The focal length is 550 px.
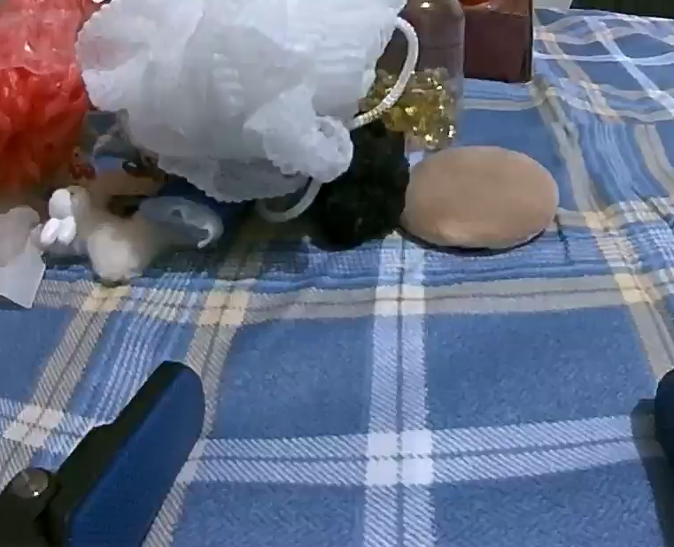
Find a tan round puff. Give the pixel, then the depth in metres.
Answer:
[481,197], 0.163 metres

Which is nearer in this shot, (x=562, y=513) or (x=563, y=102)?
(x=562, y=513)

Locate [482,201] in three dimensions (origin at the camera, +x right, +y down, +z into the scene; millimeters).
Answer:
(44, -22, 161)

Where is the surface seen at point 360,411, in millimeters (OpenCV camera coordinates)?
(4, 29, 113)

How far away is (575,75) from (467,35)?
0.259 feet

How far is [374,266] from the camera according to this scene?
6.04 inches

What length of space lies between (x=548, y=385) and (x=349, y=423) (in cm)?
4.5

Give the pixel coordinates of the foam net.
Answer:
(16, 98)

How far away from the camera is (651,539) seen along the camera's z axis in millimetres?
79

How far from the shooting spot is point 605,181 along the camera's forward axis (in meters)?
0.180

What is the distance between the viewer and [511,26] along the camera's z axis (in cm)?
25.8

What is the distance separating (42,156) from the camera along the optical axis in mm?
153

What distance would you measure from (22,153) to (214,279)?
0.245ft

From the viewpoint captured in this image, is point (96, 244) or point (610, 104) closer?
point (96, 244)

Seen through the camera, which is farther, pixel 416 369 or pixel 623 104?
pixel 623 104

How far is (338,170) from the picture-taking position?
0.443 feet

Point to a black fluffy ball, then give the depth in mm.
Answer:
(366,182), 156 mm

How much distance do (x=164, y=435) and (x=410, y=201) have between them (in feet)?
0.343

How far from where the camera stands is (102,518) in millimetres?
74

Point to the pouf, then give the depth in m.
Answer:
(242, 63), 0.118 m

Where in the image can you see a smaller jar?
(423, 19)

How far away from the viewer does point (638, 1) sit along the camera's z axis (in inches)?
34.28
